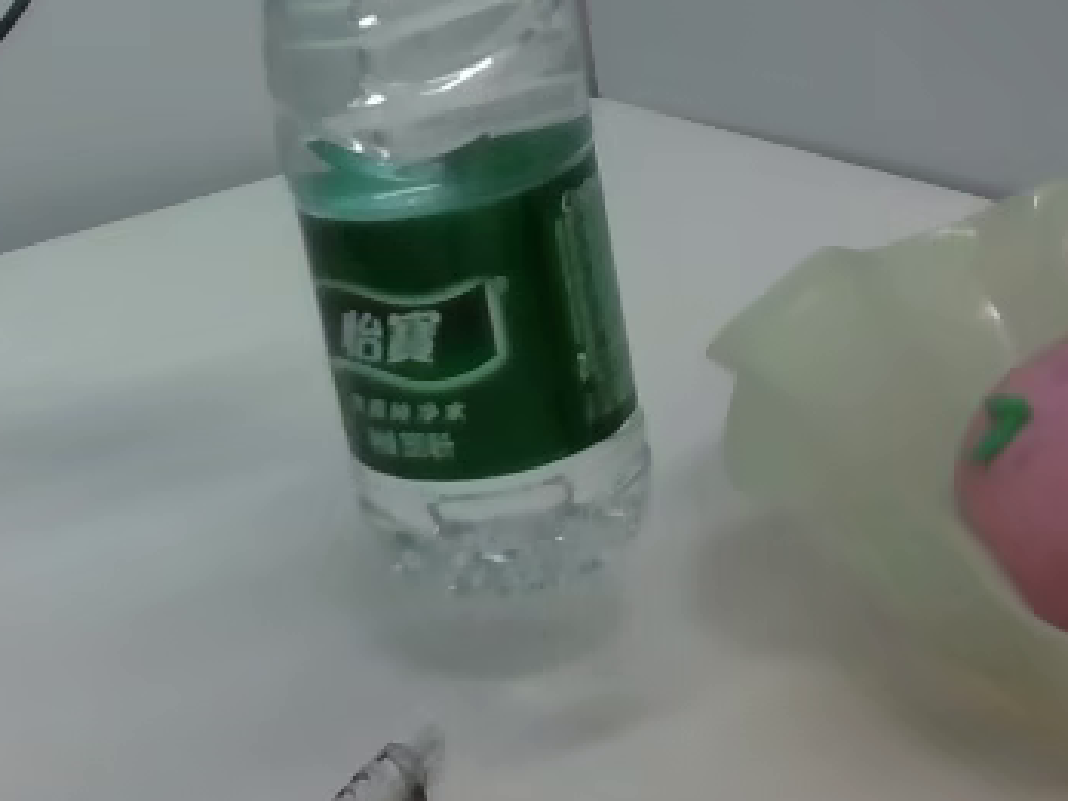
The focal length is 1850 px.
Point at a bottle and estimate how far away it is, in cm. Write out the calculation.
Position in the image: (428, 78)
Endpoints: (300, 225), (597, 173)
Apparent size = sqrt((597 - 300)**2 + (225 - 173)**2) = 302 px
Real size ~ 5.8 cm
Depth = focal length * real size / apparent size = 1850 * 5.8 / 302 = 35.5 cm
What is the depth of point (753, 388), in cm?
39.4
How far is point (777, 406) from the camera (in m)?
0.398
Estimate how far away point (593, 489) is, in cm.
36.4
